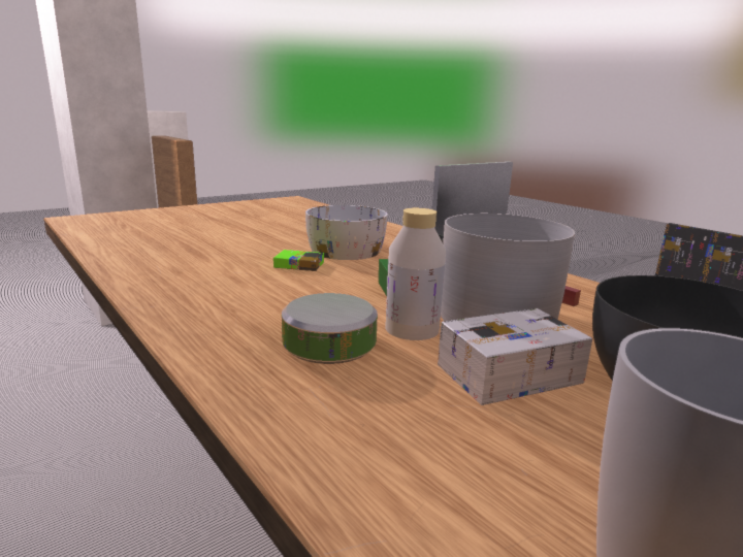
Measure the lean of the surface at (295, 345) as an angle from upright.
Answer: Roughly 0°
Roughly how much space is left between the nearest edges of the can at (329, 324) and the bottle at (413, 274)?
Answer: Roughly 1.8 cm
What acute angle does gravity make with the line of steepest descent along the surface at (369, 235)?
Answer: Roughly 5°
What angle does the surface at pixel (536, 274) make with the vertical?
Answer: Roughly 1°
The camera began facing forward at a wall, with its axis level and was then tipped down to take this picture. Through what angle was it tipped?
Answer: Roughly 19°
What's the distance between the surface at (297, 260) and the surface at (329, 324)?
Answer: Roughly 25.9 cm
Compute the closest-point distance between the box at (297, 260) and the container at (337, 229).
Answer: Roughly 1.7 cm
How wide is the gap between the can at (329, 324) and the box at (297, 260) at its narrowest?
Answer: Roughly 17.1 cm
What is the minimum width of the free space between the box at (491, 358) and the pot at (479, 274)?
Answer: Roughly 1.3 cm
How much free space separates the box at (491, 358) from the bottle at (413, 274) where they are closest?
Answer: Roughly 4.8 cm
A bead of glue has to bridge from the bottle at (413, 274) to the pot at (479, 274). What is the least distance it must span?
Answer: Roughly 1.0 cm
